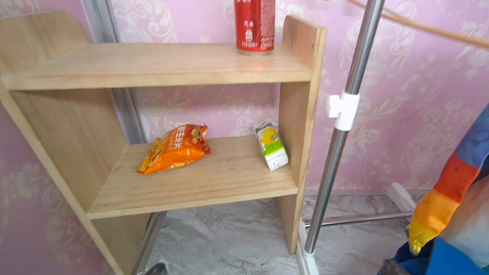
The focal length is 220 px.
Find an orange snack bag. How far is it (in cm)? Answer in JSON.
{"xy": [181, 147], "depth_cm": 43.7}
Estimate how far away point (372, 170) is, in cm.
74.1
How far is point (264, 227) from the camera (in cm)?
61.2
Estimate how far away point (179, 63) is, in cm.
31.8
